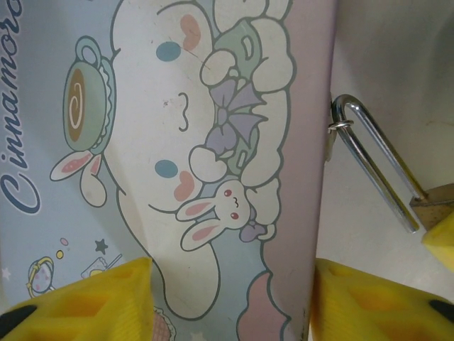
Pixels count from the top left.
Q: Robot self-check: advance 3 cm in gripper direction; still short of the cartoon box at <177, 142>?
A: no
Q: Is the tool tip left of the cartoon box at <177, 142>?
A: no
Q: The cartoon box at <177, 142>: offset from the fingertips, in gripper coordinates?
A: left by 1.8 cm; up by 4.1 cm; forward by 1.5 cm
